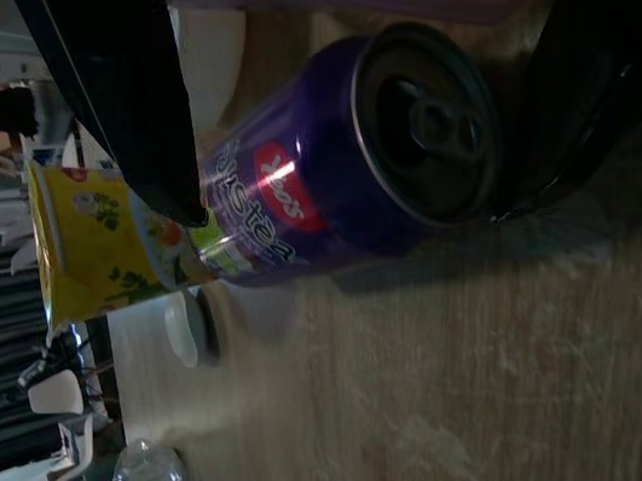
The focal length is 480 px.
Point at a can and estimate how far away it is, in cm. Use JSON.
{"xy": [372, 156], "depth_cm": 9.3}
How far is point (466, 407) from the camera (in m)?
0.150
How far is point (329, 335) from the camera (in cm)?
21.2
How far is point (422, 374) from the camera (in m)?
0.164
